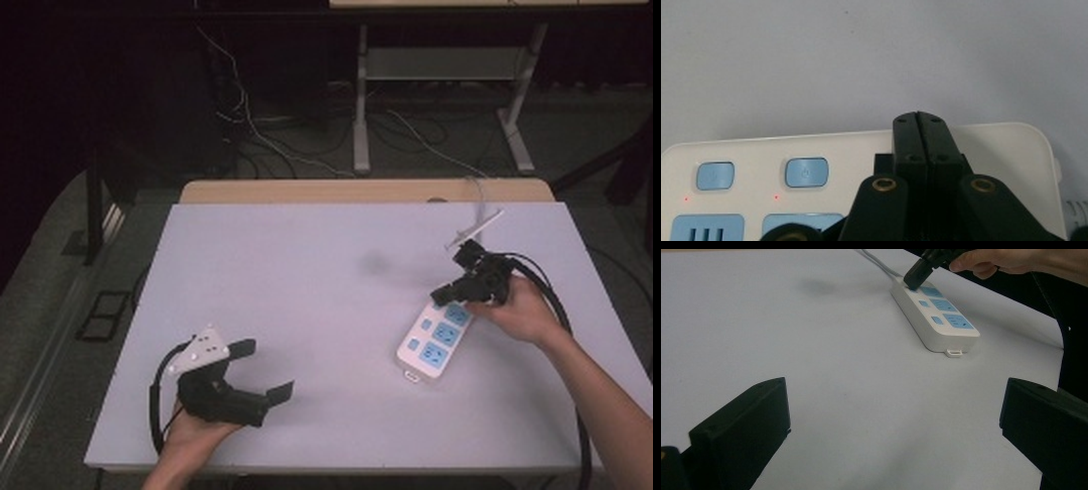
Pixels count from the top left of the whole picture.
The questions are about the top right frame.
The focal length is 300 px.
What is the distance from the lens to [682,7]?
0.20 m

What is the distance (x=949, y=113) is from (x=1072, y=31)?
2.71 inches

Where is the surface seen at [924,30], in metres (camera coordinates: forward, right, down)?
(0.152, 0.026, -0.047)

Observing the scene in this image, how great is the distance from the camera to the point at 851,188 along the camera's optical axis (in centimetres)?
11.4

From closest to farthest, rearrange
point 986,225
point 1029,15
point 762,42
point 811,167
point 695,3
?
1. point 986,225
2. point 811,167
3. point 1029,15
4. point 762,42
5. point 695,3

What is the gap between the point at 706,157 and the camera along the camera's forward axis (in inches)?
5.23

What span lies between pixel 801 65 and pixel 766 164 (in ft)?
0.21

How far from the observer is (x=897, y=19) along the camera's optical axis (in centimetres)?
15.8

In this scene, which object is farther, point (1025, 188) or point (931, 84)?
point (931, 84)

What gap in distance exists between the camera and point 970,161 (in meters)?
0.10

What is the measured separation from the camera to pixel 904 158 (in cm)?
7.5

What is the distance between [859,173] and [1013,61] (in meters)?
0.09

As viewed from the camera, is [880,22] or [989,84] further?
[880,22]

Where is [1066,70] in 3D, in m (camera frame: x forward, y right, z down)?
(0.130, 0.087, -0.023)

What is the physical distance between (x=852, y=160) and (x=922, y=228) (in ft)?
0.16

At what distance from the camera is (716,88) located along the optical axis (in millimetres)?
176

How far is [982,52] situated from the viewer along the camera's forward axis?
14.2 cm
